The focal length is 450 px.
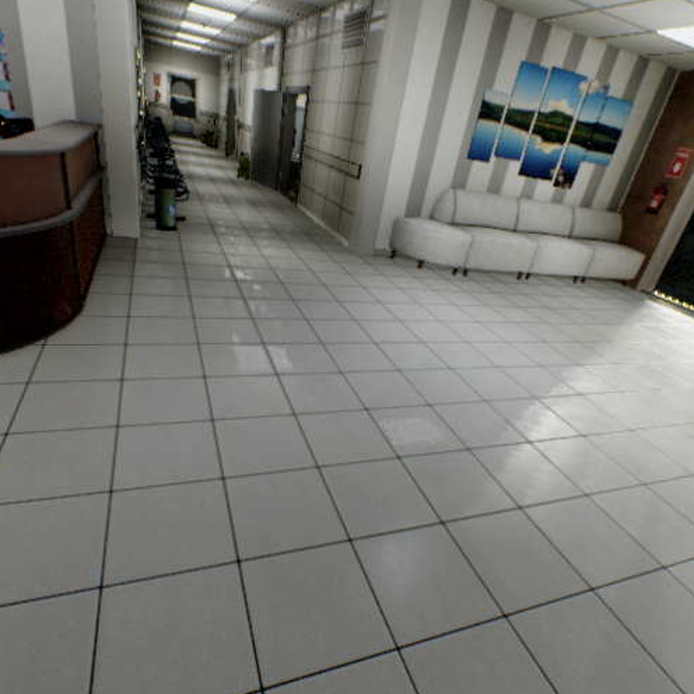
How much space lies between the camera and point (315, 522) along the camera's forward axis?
205 centimetres

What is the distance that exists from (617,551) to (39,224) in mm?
3820

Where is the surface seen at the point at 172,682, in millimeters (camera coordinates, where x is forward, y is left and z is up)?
(1370, 558, -1075)

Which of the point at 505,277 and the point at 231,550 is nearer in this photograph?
the point at 231,550

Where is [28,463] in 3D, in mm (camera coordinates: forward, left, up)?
(2093, 1507, -559)

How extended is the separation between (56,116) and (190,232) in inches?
74.4

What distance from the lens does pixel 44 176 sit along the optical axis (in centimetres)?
292

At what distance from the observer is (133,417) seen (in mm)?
2526

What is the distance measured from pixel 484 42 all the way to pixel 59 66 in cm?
508

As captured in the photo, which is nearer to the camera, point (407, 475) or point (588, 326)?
point (407, 475)

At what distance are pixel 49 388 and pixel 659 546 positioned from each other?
3.51 m

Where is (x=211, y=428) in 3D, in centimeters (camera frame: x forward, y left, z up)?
(255, 78, -48)

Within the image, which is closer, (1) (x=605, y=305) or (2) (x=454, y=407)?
(2) (x=454, y=407)

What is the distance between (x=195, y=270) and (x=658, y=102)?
7.86 metres

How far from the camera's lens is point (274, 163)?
1091 centimetres

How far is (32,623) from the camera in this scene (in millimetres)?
1461

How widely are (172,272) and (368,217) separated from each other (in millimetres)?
3045

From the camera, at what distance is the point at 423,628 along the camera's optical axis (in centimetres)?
167

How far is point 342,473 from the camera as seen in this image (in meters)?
2.39

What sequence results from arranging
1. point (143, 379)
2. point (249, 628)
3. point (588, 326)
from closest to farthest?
point (249, 628) → point (143, 379) → point (588, 326)

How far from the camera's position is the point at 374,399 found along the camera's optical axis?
3144 millimetres

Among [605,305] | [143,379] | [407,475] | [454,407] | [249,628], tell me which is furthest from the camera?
[605,305]

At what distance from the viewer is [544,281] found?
7339mm
